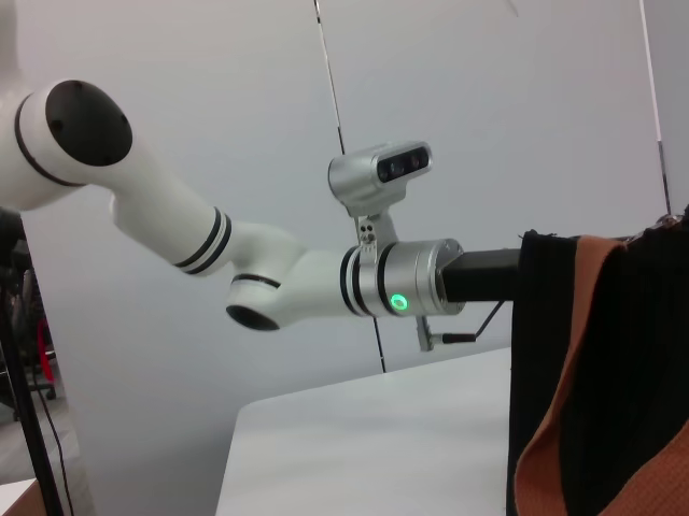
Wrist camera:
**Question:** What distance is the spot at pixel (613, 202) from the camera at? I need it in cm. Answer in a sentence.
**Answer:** From the lens, the spot at pixel (613, 202) is about 85.7 cm away.

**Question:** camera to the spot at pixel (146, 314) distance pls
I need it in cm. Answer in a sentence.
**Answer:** The z-distance from the camera to the spot at pixel (146, 314) is 81.6 cm.

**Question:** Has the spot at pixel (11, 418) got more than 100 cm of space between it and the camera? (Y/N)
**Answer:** Y.

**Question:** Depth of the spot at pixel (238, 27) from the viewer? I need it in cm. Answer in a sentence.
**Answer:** The spot at pixel (238, 27) is at a depth of 79.1 cm.

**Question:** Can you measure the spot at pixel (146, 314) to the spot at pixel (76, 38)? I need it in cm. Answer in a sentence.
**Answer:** The segment joining the spot at pixel (146, 314) and the spot at pixel (76, 38) has a length of 33.9 cm.

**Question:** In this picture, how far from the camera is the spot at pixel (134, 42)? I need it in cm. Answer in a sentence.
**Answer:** In camera coordinates, the spot at pixel (134, 42) has a depth of 78.2 cm.

